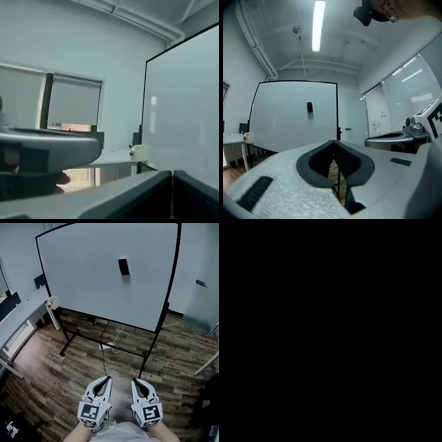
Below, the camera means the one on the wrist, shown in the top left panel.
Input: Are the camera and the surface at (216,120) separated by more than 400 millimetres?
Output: Yes.
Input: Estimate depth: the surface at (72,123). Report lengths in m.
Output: The range from the camera to the surface at (72,123) is 2.458 metres.
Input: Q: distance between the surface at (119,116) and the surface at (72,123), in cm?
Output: Going straight from the surface at (119,116) to the surface at (72,123) covers 72.0 centimetres.
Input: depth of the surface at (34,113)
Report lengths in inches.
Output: The surface at (34,113) lies at roughly 91.0 inches from the camera.
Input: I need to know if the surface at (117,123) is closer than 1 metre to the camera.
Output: No.
